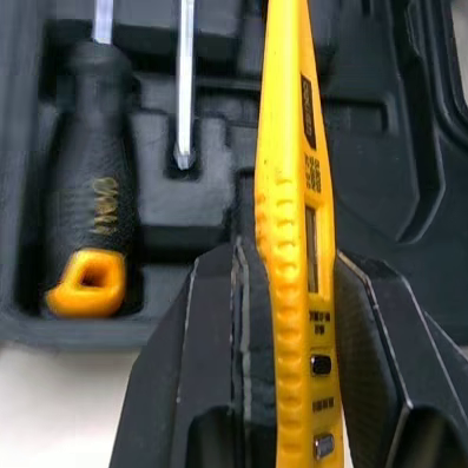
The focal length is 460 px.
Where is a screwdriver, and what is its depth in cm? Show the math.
Location: (92, 206)
Opposite edges: (54, 157), (132, 160)
Size in pixels = sqrt((132 - 54)^2 + (160 - 157)^2) = 78 px
Real size: about 2.0 cm
Depth = focal length * real size / size in pixels = 460 * 2.0 / 78 = 11.8 cm
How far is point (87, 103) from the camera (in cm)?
13.0
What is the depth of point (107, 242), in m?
0.119
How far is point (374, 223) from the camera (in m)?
0.140
